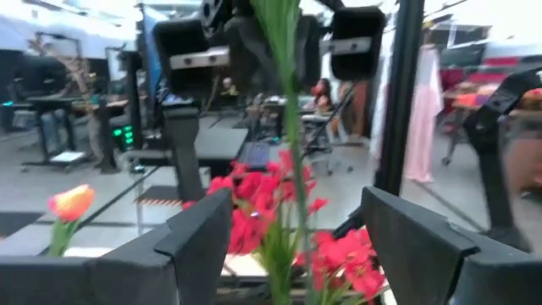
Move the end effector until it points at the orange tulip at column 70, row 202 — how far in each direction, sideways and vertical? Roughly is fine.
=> Adjust 25 cm left and 11 cm down.
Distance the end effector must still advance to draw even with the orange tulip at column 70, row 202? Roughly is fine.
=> Looks like 18 cm.
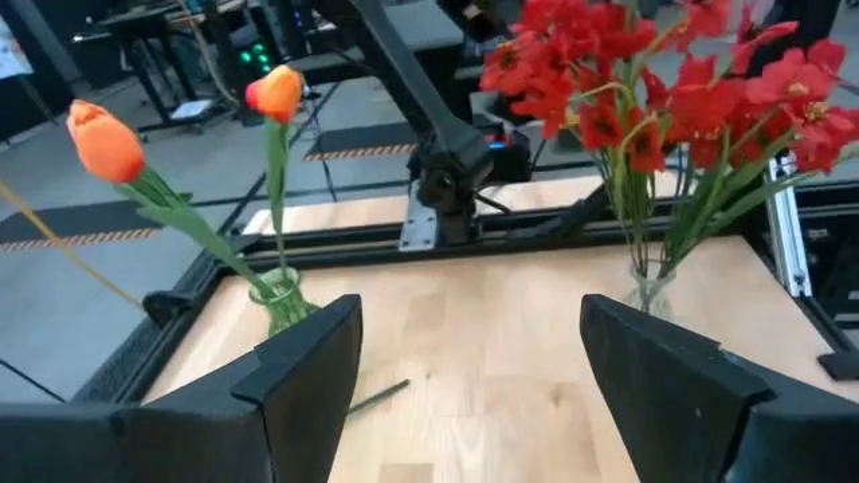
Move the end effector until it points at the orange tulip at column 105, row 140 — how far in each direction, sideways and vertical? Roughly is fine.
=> Adjust 20 cm left and 3 cm up.
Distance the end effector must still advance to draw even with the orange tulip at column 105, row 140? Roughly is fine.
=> Looks like 16 cm.
